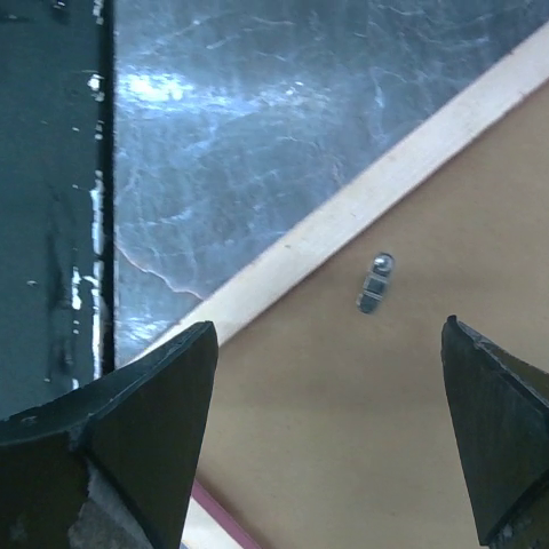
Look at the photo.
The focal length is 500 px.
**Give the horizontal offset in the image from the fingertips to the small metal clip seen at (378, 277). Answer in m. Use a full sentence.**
The lateral move that lines the hand up with the small metal clip seen at (378, 277) is 0.018 m right.

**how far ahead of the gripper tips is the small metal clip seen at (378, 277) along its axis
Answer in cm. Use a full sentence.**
Depth-wise, along the approach, the small metal clip seen at (378, 277) lies in front of the fingers by 3.5 cm.

